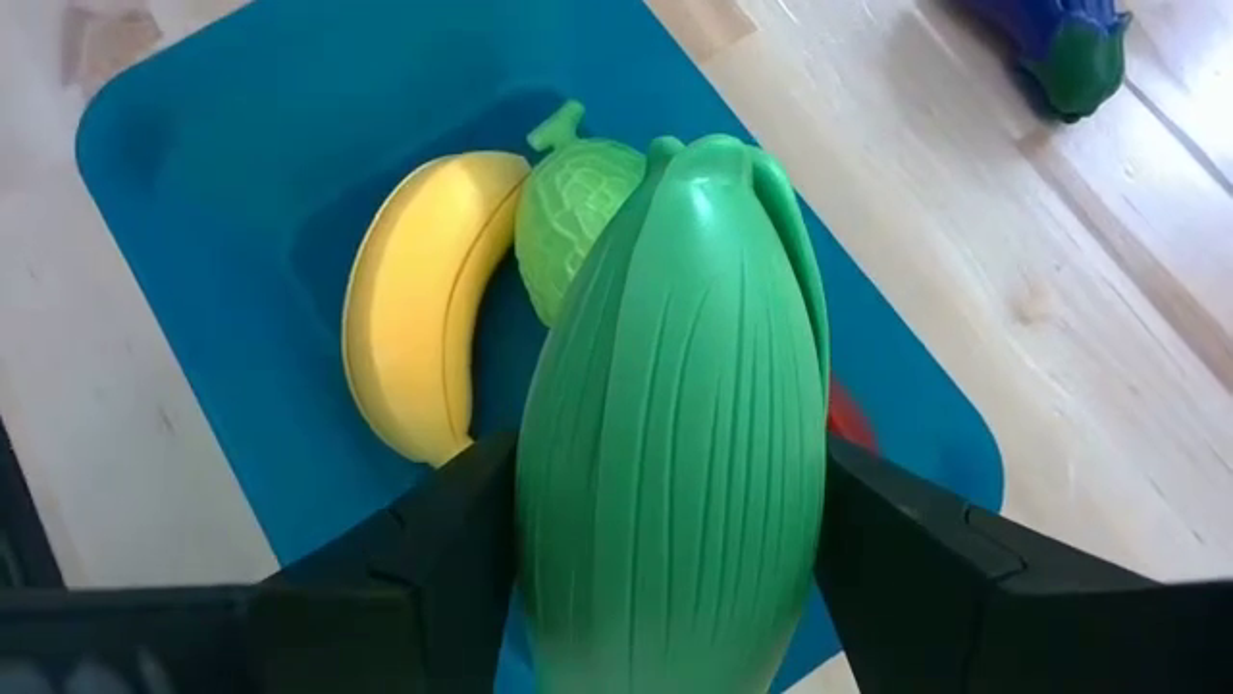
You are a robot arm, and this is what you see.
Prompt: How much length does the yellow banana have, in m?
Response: 0.078 m

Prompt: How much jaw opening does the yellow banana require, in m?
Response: 0.032 m

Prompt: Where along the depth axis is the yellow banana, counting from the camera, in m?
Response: 0.163 m

